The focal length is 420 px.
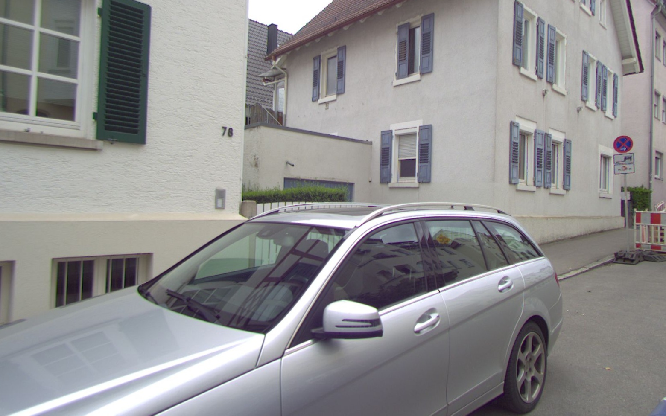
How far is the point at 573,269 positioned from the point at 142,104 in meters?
8.20

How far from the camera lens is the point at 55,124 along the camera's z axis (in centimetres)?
445

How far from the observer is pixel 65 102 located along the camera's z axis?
4677 mm

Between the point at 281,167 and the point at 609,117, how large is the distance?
12.4m

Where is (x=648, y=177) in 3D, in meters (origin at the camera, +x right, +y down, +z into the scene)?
(14.62, -1.38, 19.44)

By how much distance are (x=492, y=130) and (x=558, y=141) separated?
391 centimetres

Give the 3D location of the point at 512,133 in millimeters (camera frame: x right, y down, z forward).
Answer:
(4508, -1804, 10497)

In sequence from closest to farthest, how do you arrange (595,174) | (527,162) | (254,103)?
(527,162) < (595,174) < (254,103)

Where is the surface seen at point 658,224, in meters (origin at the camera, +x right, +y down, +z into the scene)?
(8.31, 0.40, 10.75)

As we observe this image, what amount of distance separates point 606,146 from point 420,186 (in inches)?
331

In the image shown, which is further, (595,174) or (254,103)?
(254,103)

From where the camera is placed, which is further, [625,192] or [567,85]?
[625,192]

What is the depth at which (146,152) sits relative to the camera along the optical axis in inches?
194

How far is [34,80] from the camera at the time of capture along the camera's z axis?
4.36 meters

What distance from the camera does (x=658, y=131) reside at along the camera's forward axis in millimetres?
19998

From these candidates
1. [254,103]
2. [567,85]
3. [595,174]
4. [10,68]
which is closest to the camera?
[10,68]

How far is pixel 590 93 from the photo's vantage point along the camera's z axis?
14.6 meters

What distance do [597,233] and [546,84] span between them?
531 centimetres

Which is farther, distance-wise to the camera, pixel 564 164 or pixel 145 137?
pixel 564 164

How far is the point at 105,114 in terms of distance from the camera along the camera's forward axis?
4.55 meters

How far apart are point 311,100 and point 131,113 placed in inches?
445

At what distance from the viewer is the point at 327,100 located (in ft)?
48.6

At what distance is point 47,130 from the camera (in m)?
4.42
